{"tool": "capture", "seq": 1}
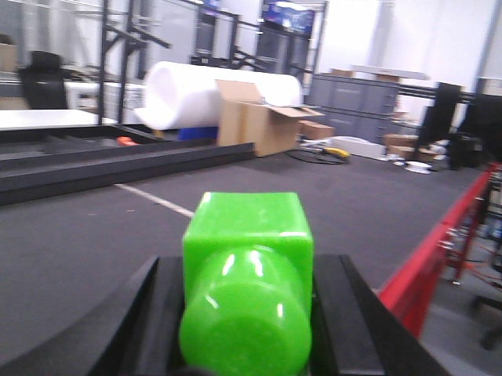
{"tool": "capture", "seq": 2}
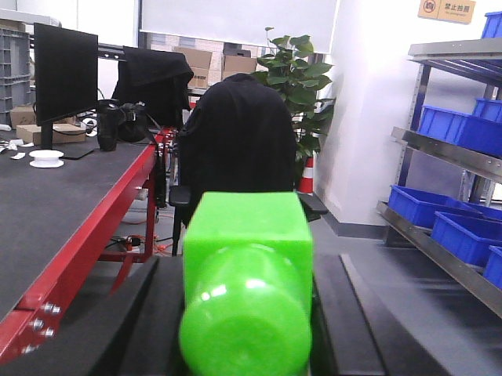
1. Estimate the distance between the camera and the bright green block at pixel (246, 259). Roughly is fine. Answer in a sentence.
I'd say 8 cm.
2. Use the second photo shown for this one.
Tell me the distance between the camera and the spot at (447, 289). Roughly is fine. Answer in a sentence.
That's 226 cm.
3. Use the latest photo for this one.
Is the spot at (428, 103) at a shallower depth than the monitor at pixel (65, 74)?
no
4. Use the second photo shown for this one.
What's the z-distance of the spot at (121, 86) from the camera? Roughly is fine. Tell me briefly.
210 cm.
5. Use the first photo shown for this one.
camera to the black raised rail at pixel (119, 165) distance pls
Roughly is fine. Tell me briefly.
About 124 cm.
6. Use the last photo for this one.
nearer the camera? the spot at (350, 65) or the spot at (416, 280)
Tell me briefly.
the spot at (416, 280)
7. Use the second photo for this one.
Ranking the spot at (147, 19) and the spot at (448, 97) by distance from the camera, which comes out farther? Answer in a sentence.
I think the spot at (147, 19).
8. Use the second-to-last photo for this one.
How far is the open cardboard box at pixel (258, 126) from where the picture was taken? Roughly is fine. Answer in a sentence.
I'd estimate 181 cm.
